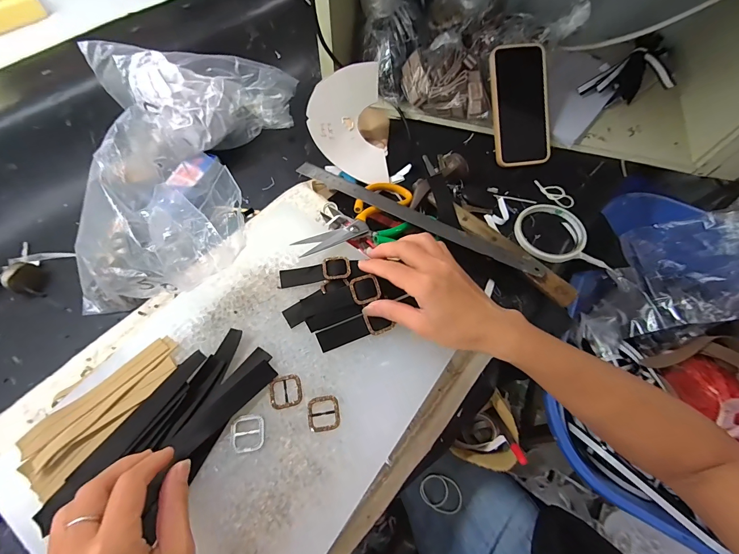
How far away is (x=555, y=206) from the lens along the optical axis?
0.461m

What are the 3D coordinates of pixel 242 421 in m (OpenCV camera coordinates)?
(-0.111, 0.126, 0.296)

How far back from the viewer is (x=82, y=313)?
0.384m

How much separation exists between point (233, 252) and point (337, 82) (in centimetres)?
26.8

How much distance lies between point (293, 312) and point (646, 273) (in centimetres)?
59.3

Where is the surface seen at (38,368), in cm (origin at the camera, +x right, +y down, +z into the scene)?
(-35.1, 9.7, 36.0)

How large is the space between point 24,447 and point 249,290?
21.7 centimetres

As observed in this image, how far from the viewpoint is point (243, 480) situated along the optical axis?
0.911 ft

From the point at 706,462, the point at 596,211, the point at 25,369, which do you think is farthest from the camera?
the point at 596,211

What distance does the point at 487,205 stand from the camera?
1.527 ft

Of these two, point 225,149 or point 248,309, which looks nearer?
point 248,309

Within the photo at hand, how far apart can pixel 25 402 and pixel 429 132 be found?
0.580 meters

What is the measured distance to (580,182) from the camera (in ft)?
1.605

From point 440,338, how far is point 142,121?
44.0 cm

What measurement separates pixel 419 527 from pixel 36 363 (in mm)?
480

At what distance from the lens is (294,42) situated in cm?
57.1

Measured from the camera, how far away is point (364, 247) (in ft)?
1.325

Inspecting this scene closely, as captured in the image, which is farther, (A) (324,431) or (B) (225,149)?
(B) (225,149)

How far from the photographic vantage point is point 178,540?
210 mm

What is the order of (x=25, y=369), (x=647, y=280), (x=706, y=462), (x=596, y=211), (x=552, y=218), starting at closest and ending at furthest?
(x=706, y=462) → (x=25, y=369) → (x=552, y=218) → (x=596, y=211) → (x=647, y=280)

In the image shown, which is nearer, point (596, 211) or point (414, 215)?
point (414, 215)

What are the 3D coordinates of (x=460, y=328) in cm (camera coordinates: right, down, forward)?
(7.6, 4.3, 28.4)

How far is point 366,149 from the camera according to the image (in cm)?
46.3
